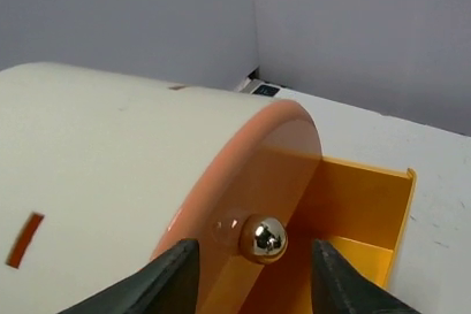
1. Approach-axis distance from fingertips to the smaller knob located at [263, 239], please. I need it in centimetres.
3.0 centimetres
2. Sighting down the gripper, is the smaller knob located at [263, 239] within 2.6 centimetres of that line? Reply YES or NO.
NO
